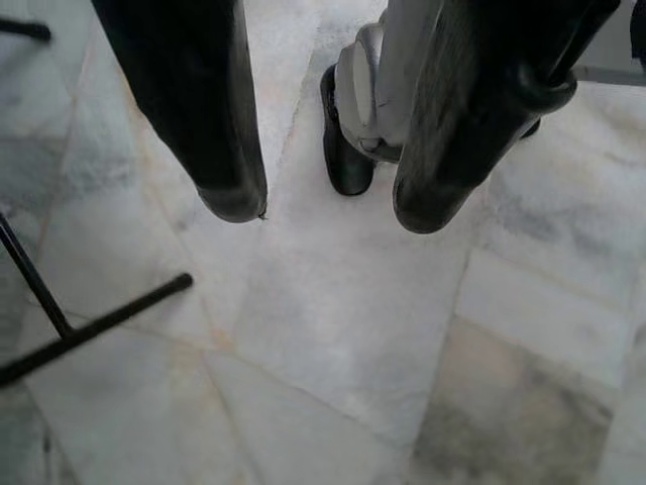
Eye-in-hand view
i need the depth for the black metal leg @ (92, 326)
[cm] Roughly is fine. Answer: ~47cm
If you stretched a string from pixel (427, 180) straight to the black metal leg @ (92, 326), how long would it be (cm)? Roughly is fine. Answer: ~50cm
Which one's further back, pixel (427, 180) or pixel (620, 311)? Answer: pixel (620, 311)
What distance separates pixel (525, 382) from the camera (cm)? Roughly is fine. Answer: ~63cm
